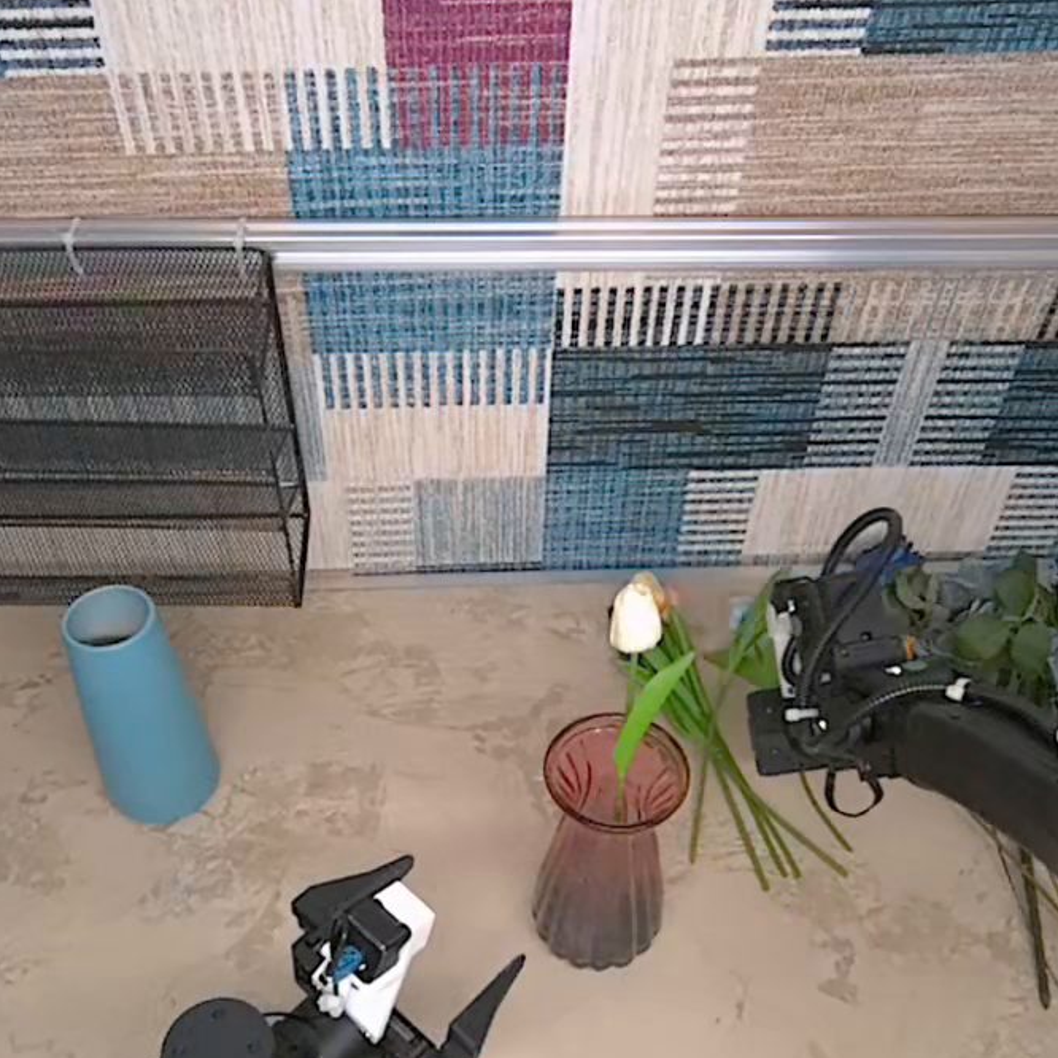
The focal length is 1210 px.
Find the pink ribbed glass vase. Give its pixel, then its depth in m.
(602, 907), 1.022 m
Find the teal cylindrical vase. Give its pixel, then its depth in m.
(150, 742), 0.974 m
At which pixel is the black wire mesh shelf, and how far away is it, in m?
(54, 421), 1.124 m
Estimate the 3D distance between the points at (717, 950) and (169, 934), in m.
0.45
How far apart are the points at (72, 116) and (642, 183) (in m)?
0.44
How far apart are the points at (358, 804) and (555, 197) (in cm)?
53.2
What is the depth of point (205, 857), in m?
1.03
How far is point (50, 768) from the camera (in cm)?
108.6
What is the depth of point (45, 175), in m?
0.93
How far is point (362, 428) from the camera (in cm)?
114.6
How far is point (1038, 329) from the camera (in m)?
1.08
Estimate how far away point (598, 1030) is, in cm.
94.5
